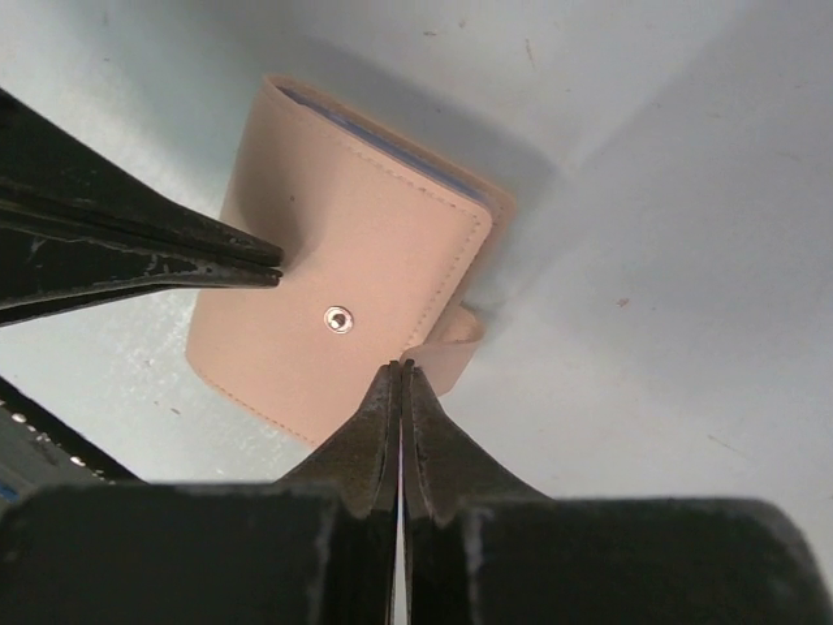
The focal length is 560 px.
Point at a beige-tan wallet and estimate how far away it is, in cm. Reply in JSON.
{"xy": [384, 220], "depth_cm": 14.8}
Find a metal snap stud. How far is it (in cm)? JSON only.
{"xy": [339, 318], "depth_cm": 16.6}
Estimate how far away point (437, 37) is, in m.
0.146
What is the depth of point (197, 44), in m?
0.161
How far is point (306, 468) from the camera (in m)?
0.082
